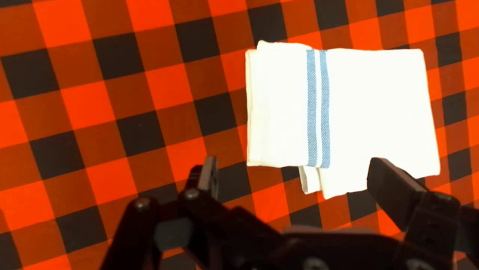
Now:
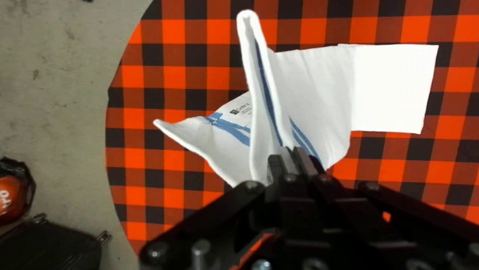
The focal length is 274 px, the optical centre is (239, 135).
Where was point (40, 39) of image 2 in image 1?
out of view
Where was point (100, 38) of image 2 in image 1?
out of view
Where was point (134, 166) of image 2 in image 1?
out of view
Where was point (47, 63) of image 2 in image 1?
out of view
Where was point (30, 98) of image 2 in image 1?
out of view
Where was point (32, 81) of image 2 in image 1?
out of view
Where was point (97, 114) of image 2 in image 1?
out of view
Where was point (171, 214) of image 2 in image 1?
out of view
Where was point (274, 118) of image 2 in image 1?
moved
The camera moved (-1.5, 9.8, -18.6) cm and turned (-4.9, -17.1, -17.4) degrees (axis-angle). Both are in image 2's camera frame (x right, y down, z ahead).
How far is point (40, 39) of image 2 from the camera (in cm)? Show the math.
Match in image 1: out of view, so can't triangulate
Estimated depth ≈ 128.0 cm
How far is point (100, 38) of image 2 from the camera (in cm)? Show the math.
Match in image 1: out of view, so can't triangulate
Estimated depth ≈ 126.1 cm
